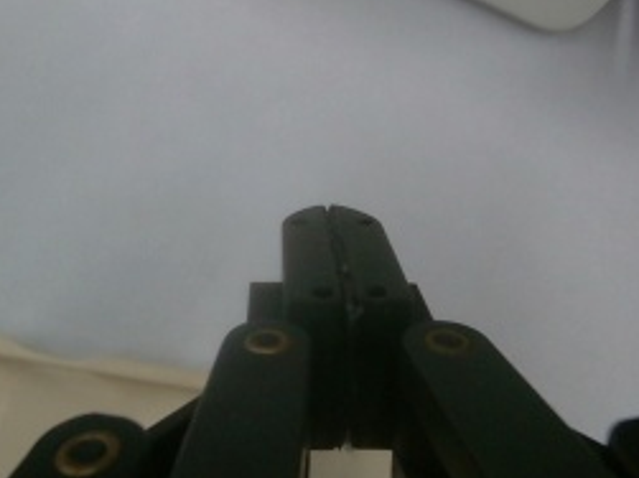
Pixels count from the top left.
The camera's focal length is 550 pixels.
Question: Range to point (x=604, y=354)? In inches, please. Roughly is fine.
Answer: 7 inches

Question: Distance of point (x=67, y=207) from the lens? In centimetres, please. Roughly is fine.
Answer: 15 centimetres

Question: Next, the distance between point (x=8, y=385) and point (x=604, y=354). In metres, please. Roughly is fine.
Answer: 0.17 metres

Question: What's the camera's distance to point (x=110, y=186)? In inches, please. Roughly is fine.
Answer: 6 inches

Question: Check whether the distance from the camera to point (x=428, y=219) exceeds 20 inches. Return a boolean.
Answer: false

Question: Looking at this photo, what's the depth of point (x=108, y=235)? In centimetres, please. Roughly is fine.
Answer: 15 centimetres

